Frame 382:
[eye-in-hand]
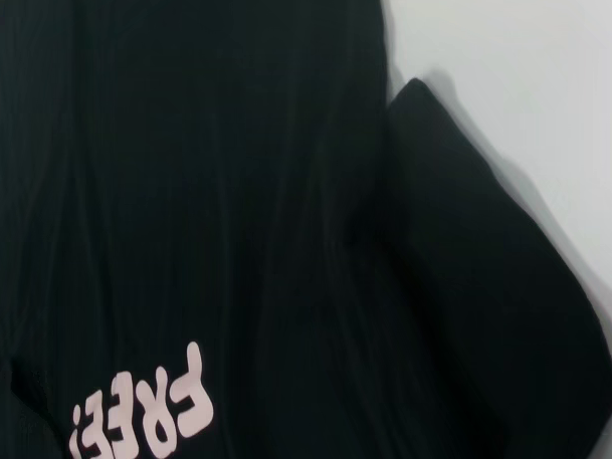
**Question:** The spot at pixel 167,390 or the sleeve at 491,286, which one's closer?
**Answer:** The sleeve at 491,286.

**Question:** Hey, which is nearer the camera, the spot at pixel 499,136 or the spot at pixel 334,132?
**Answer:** The spot at pixel 499,136.

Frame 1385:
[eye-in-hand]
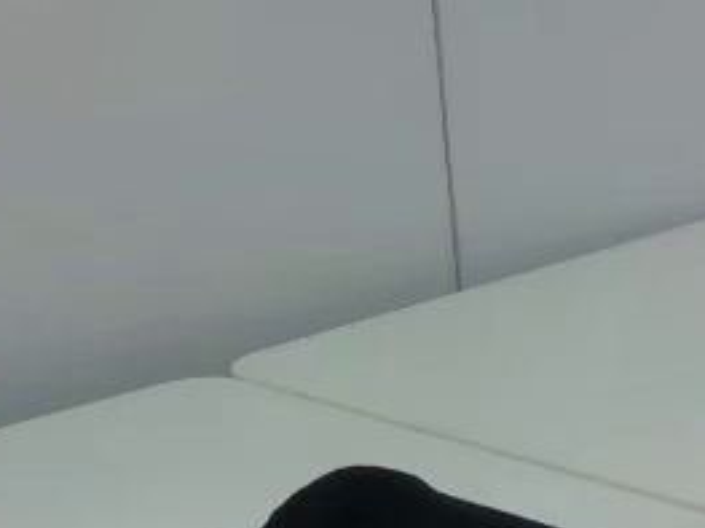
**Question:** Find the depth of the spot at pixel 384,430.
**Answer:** About 70.5 cm.

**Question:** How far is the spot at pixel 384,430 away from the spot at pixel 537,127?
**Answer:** About 33.3 cm.

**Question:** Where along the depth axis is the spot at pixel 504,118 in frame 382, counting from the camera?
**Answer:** About 21.8 cm.

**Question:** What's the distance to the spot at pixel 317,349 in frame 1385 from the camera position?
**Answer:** About 85.4 cm.

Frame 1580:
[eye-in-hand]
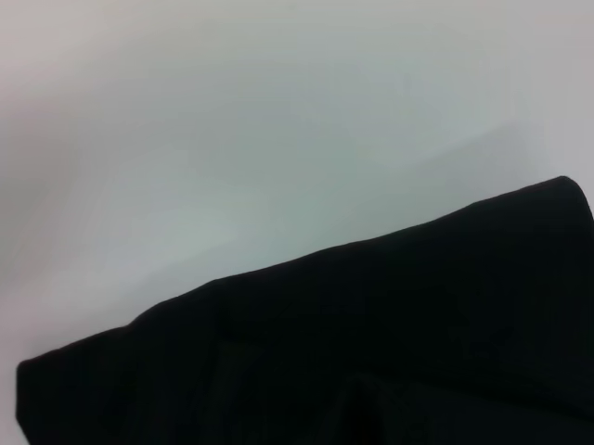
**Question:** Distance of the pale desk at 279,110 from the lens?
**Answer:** About 28.1 cm.

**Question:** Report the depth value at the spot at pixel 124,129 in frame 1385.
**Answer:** About 84.3 cm.

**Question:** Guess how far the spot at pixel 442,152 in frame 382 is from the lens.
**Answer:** About 23.1 cm.

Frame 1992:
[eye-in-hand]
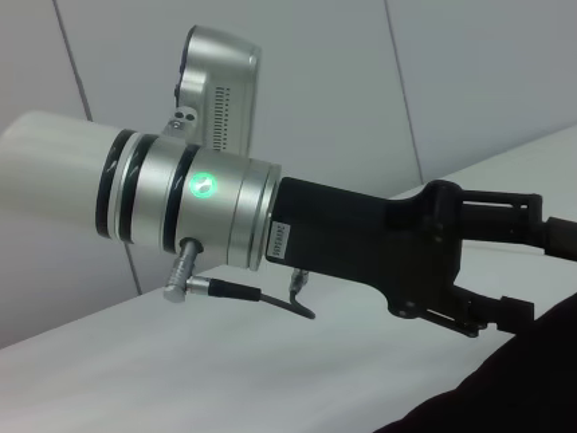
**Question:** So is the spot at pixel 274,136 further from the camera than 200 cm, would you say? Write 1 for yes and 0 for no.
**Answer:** 0

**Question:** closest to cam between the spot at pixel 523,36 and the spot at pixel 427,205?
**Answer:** The spot at pixel 427,205.

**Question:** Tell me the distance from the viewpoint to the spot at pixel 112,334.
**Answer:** About 71.6 cm.

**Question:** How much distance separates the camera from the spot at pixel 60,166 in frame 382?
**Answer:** About 49.9 cm.

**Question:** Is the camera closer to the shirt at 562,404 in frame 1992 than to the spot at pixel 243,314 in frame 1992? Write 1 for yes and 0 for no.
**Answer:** 1

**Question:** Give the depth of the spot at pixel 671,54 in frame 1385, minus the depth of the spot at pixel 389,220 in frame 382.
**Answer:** 78.7 cm.

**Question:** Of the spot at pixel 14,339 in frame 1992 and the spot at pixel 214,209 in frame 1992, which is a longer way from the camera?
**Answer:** The spot at pixel 14,339 in frame 1992.

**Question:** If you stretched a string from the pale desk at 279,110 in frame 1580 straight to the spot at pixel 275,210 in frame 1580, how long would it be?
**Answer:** About 5.2 cm.

